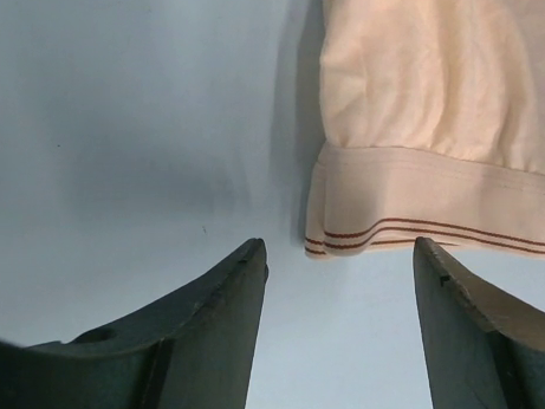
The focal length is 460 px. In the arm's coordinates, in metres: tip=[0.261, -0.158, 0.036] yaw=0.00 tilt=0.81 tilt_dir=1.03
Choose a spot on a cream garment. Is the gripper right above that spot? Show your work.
Cream garment: at (482, 24)
Spot straight below the gripper: (313, 232)
Error right in the image ≈ 0.072 m
Error up in the image ≈ 0.074 m
Image right, in the arm's axes = (cos(yaw), sin(yaw)) = (cos(0.00), sin(0.00)) = (1.000, 0.000)
Image up, in the arm's axes = (-sin(yaw), cos(yaw)) = (0.000, 1.000)
Move = error right · image right + error up · image up = 0.072 · (1.000, 0.000) + 0.074 · (0.000, 1.000) = (0.072, 0.074) m
Goal = tip + move = (0.261, -0.158) + (0.072, 0.074) = (0.333, -0.084) m
Distance to move = √(0.072² + 0.074²) = 0.103 m
Lined up (within 0.02 m)? 0.103 ≥ 0.02, so no
